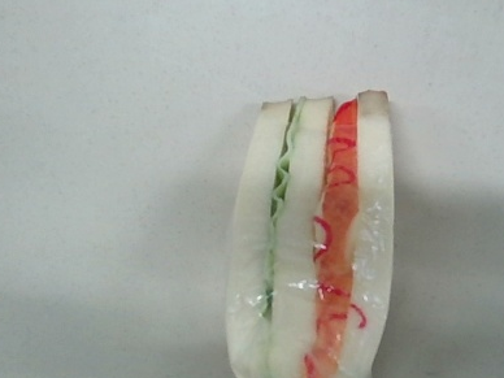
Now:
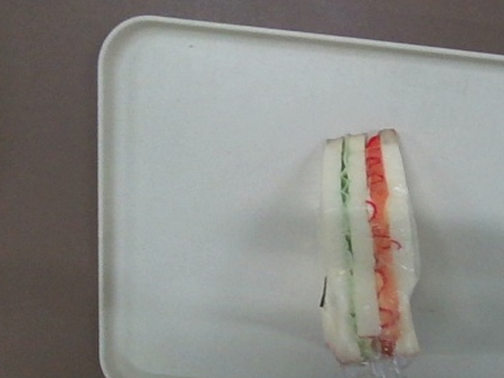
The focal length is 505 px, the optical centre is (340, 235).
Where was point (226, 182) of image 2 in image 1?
[94, 162]
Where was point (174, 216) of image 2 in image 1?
[11, 216]
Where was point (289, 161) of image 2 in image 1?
[197, 129]
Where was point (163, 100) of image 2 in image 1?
out of view
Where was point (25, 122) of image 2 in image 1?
out of view
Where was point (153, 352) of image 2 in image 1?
out of view
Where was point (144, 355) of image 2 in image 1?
out of view
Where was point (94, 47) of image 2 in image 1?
out of view
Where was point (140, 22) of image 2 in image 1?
out of view
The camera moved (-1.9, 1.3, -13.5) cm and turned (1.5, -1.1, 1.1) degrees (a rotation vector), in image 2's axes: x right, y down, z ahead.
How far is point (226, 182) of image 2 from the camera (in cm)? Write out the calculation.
In image 1: (94, 162)
Lens distortion: small
With the camera's turn undone = (94, 162) rotated by (-1.5, 1.1, -1.1) degrees = (105, 181)
Disparity in x = 105 − 226 = -121 px
Pixels from centre = 105 − 340 = -235 px
Depth = (focal length × move right − pixels from centre × move ahead) / disparity = (505 × (-1.9) − (-235) × (-13.5)) / (-121) = (-959.5 − 3172.5) / (-121) = -4132 / (-121) = 34.1 cm
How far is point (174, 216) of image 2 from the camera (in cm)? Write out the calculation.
In image 1: (11, 216)
Lens distortion: small
With the camera's turn undone = (11, 216) rotated by (-1.5, 1.1, -1.1) degrees = (25, 236)
Disparity in x = 25 − 174 = -149 px
Pixels from centre = 25 − 340 = -315 px
Depth = (focal length × move right − pixels from centre × move ahead) / disparity = (505 × (-1.9) − (-315) × (-13.5)) / (-149) = (-959.5 − 4252.5) / (-149) = -5212 / (-149) = 35.0 cm
